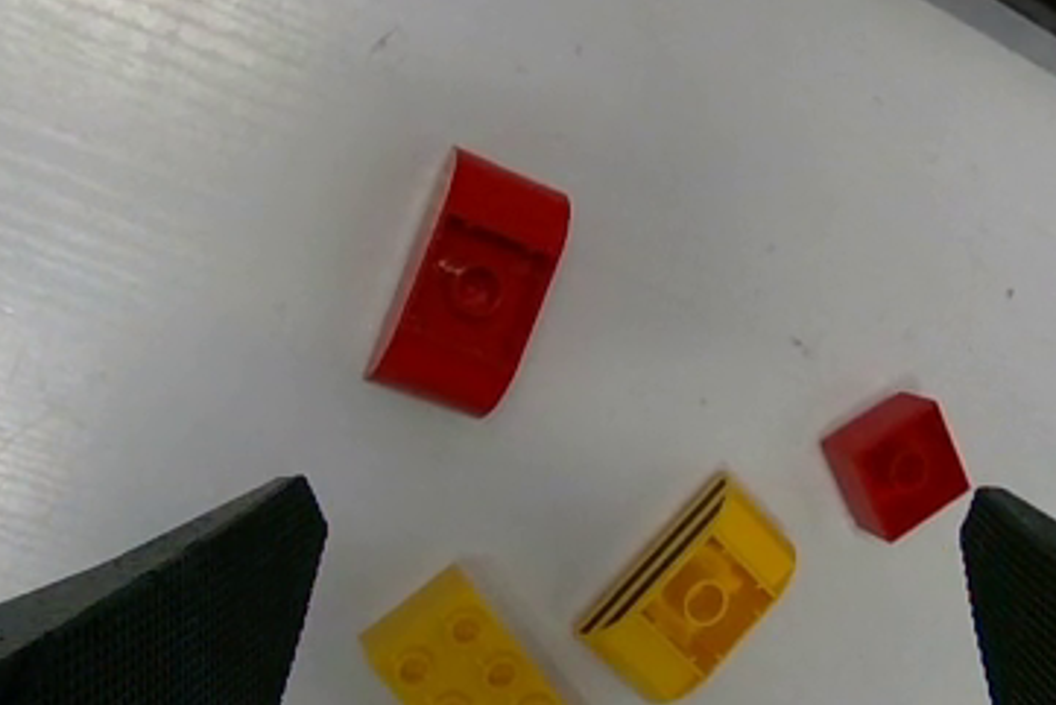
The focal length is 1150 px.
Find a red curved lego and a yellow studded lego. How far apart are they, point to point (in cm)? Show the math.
Red curved lego: pixel (487, 258), depth ≈ 28.3 cm
Yellow studded lego: pixel (440, 650), depth ≈ 29.0 cm
Offset in the image plane ≈ 10.0 cm
Depth offset = 29.0 - 28.3 = 0.7 cm
Distance = √(offset in the image plane² + depth offset²) = √(10.0² + 0.7²) = 10.0 cm
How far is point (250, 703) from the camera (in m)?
0.129
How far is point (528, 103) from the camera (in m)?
0.297
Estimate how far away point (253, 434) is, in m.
0.282
